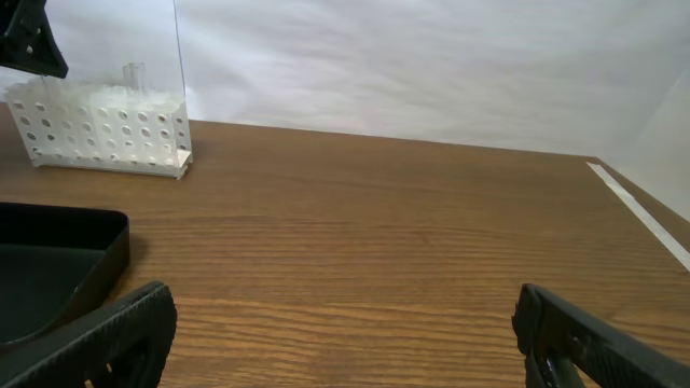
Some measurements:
the rack at <102, 129> depth: 414 mm
point <276, 108> depth: 600 mm
point <654, 247> camera range: 443 mm
point <566, 55> farther than point <199, 197> by: 158 mm
distance camera to point <194, 99>: 584 mm
